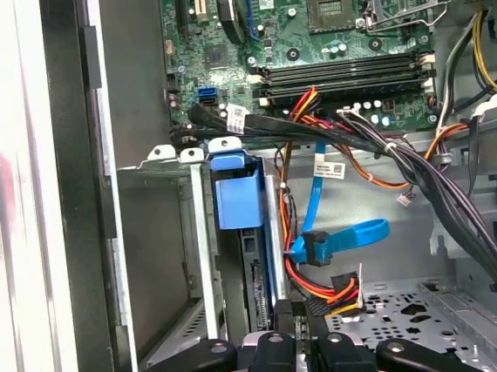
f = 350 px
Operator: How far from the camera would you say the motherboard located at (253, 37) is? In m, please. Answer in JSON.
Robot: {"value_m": 0.307}
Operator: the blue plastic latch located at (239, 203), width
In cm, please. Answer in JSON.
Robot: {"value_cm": 2.3}
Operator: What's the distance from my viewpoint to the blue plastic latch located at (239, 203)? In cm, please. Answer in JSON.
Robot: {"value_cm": 18.0}
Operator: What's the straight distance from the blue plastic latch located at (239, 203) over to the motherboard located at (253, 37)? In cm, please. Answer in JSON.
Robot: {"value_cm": 18.9}
